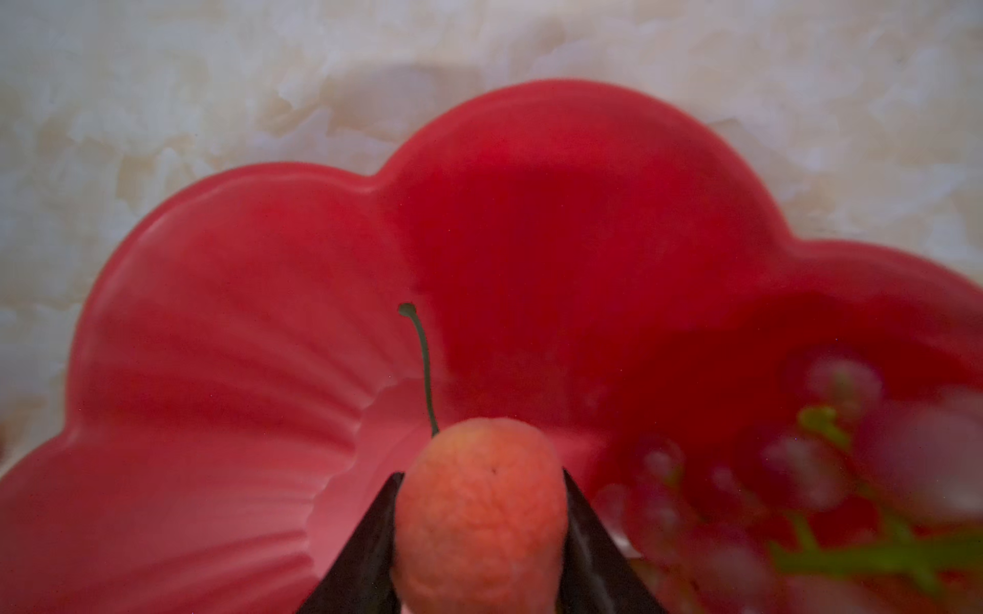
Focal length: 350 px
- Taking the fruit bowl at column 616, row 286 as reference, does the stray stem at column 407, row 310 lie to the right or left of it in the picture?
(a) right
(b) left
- b
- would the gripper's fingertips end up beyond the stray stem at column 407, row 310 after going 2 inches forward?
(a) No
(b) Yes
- b
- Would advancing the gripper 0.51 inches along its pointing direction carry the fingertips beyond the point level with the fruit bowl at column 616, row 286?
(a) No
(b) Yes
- a
